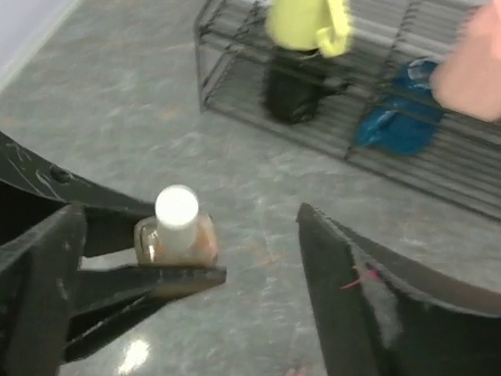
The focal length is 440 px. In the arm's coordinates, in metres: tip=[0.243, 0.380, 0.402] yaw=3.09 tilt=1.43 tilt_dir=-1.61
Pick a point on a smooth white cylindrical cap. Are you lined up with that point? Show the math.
Smooth white cylindrical cap: pixel (178, 204)
Where the gripper would land, going straight down: (194, 228)
Offset right in the image ≈ -0.004 m
Offset up in the image ≈ 0.006 m
Image right, in the arm's axes = (cos(yaw), sin(yaw)) = (cos(3.09), sin(3.09)) = (-0.999, 0.052)
Image up, in the arm's axes = (-sin(yaw), cos(yaw)) = (-0.052, -0.999)
Move = offset right × image right + offset up × image up = -0.004 × (-0.999, 0.052) + 0.006 × (-0.052, -0.999) = (0.004, -0.006) m
New position = tip + move = (0.243, 0.380) + (0.004, -0.006) = (0.247, 0.374) m
Length of the move = √(0.004² + (-0.006)²) = 0.007 m
Lined up (within 0.02 m)? 0.007 < 0.02, so yes
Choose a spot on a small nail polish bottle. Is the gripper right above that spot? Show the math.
Small nail polish bottle: pixel (178, 236)
Where the gripper would land, going straight down: (194, 228)
Offset right in the image ≈ -0.006 m
Offset up in the image ≈ -0.001 m
Image right, in the arm's axes = (cos(yaw), sin(yaw)) = (cos(3.09), sin(3.09)) = (-0.999, 0.052)
Image up, in the arm's axes = (-sin(yaw), cos(yaw)) = (-0.052, -0.999)
Move = offset right × image right + offset up × image up = -0.006 × (-0.999, 0.052) + (-0.001) × (-0.052, -0.999) = (0.006, 0.001) m
New position = tip + move = (0.243, 0.380) + (0.006, 0.001) = (0.249, 0.381) m
Length of the move = √(0.006² + 0.001²) = 0.006 m
Lined up (within 0.02 m)? 0.006 < 0.02, so yes
